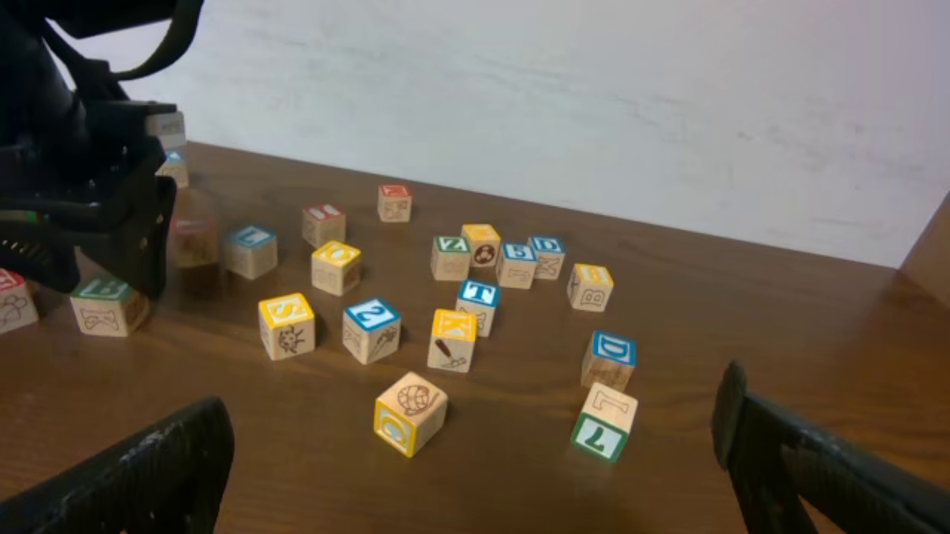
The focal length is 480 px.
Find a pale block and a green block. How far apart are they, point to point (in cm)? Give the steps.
Pale block: pixel (285, 313), depth ≈ 31.8 cm
Green block: pixel (598, 438), depth ≈ 29.4 cm
Gap in the image plane ≈ 21.4 cm
Depth gap = 31.8 − 29.4 = 2.4 cm
Straight-line distance = √(gap in the image plane² + depth gap²) = √(21.4² + 2.4²) = 21.5 cm
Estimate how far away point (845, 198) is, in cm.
59.5
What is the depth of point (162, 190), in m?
0.286
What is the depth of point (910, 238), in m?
0.618
